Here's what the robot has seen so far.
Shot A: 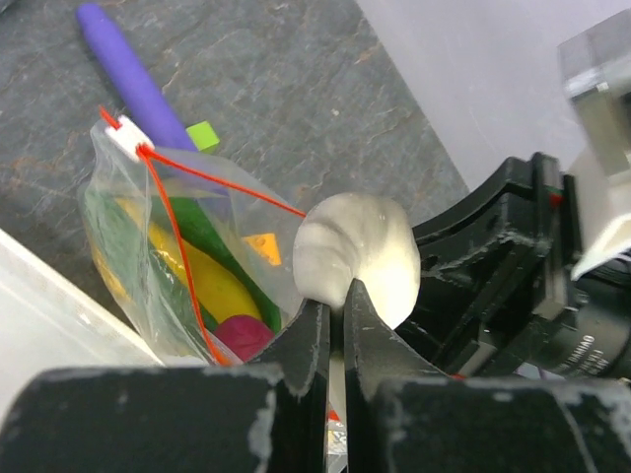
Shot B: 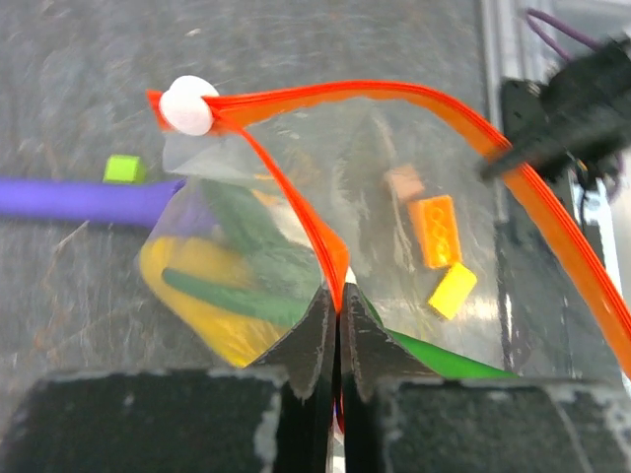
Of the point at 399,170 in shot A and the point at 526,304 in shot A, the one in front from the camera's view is the point at 526,304 in shot A.
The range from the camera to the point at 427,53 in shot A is 24.0 inches.
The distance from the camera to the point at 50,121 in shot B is 16.5 inches.
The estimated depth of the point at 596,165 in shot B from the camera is 14.3 inches.
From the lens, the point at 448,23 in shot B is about 19.7 inches away.
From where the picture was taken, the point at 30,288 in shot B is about 14.6 inches away.
